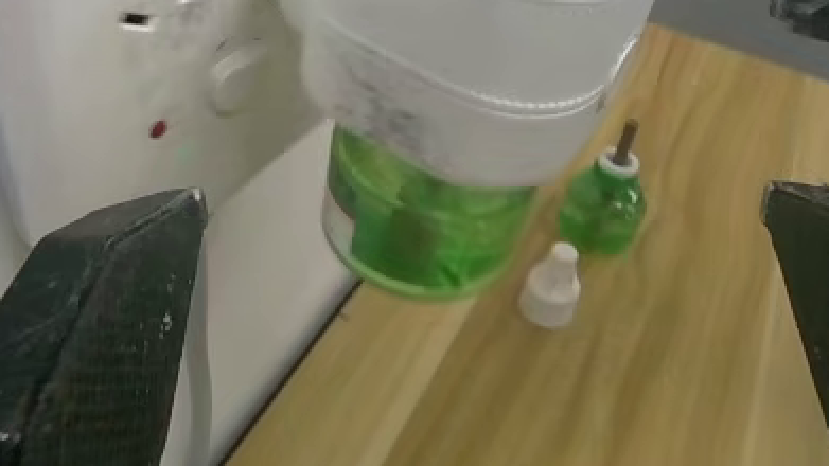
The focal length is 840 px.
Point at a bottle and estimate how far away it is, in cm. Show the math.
Pixel: (605, 200)
Edges: (577, 176), (645, 200)
Apparent span = sqrt((645 - 577)**2 + (200 - 176)**2) = 72 px
True span ~ 3.9 cm
Depth = focal length * true span / apparent span = 840 * 3.9 / 72 = 45.5 cm
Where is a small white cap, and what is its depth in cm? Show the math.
Pixel: (550, 299)
Edges: (540, 325), (567, 243)
Apparent span = sqrt((567 - 540)**2 + (325 - 243)**2) = 86 px
True span ~ 4.4 cm
Depth = focal length * true span / apparent span = 840 * 4.4 / 86 = 43.0 cm
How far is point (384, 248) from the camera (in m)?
0.17
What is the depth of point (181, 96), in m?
0.17
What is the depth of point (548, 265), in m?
0.40
